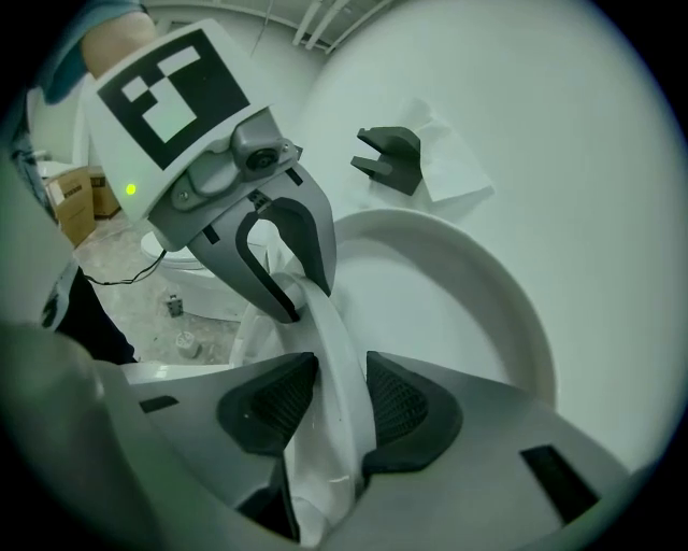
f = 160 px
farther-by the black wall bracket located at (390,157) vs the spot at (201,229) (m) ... 0.271
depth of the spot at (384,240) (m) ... 0.154
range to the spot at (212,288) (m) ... 0.717
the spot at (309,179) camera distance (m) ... 0.115
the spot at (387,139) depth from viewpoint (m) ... 0.259
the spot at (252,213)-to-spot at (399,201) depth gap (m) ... 0.235
